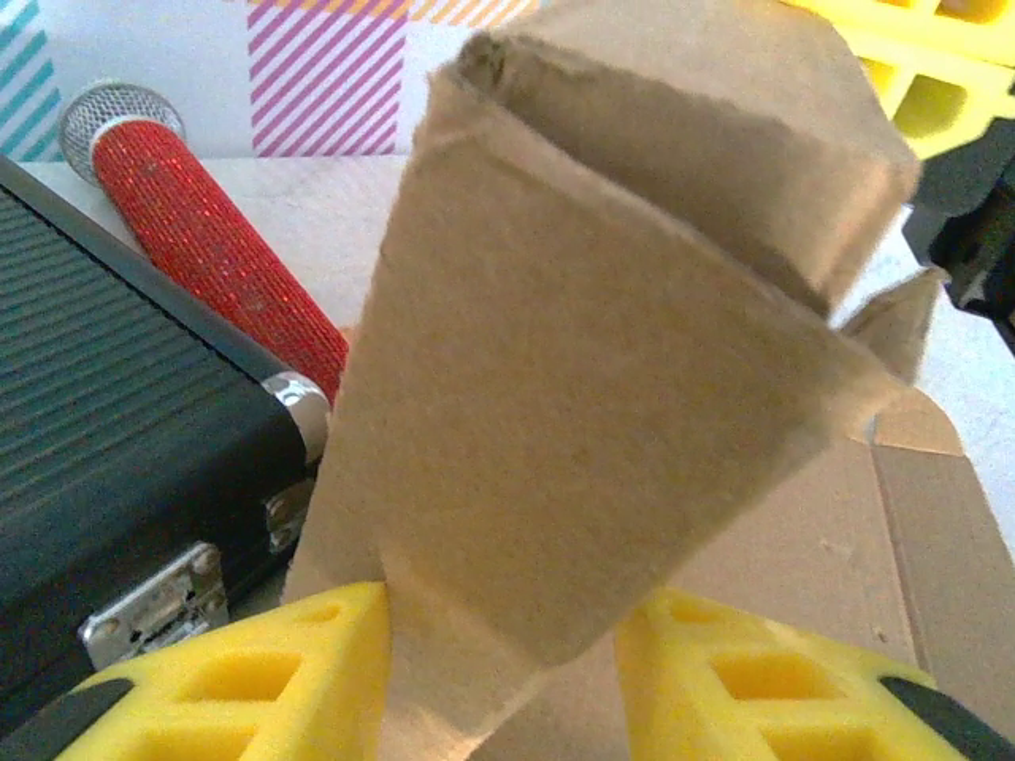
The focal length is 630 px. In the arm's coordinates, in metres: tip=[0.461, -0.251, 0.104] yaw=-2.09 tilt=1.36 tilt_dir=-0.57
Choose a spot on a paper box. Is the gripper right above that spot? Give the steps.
Paper box: pixel (603, 351)
Spot straight below the gripper: (503, 618)
Error right in the image ≈ -0.003 m
Error up in the image ≈ -0.005 m (measured in the arm's xy plane; from this camera angle, the point appears above the landing spot)
Image right, in the arm's axes = (cos(yaw), sin(yaw)) = (cos(-2.09), sin(-2.09)) = (-0.496, -0.868)
Image up, in the arm's axes = (-sin(yaw), cos(yaw)) = (0.868, -0.496)
Move = error right * image right + error up * image up = -0.003 * (-0.496, -0.868) + (-0.005) * (0.868, -0.496) = (-0.003, 0.005) m
New position = tip + move = (0.461, -0.251) + (-0.003, 0.005) = (0.458, -0.246) m
Length of the move = sqrt((-0.003)^2 + 0.005^2) = 0.006 m
Lined up (within 0.02 m)? 0.006 < 0.02, so yes
